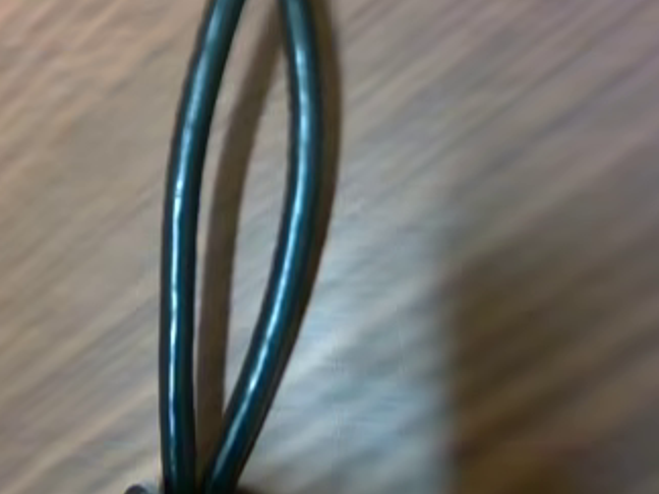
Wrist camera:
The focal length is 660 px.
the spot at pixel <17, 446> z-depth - 10.5 centimetres
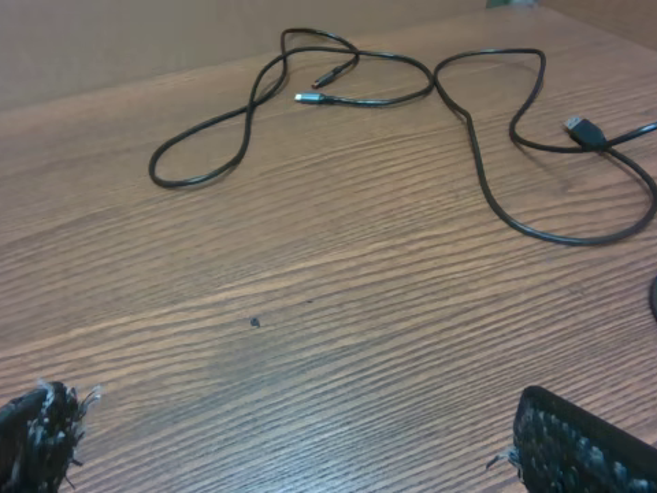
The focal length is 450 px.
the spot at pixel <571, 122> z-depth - 39.9 centimetres
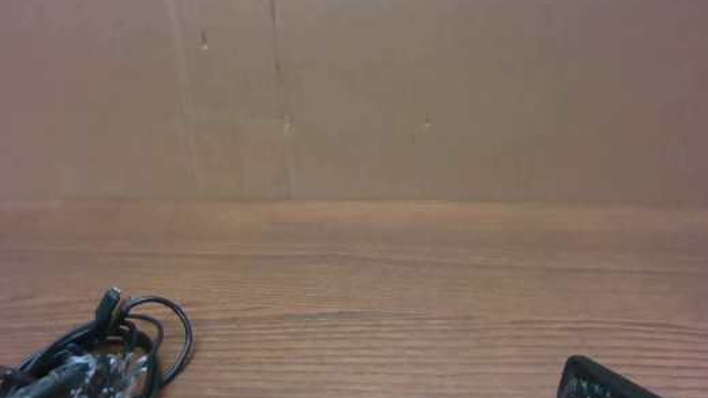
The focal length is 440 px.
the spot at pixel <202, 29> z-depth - 58.6 centimetres
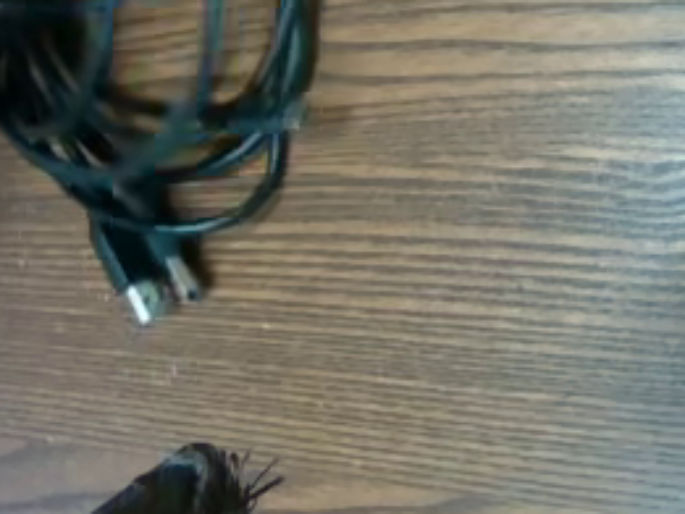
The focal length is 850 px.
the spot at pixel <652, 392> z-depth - 20.9 centimetres
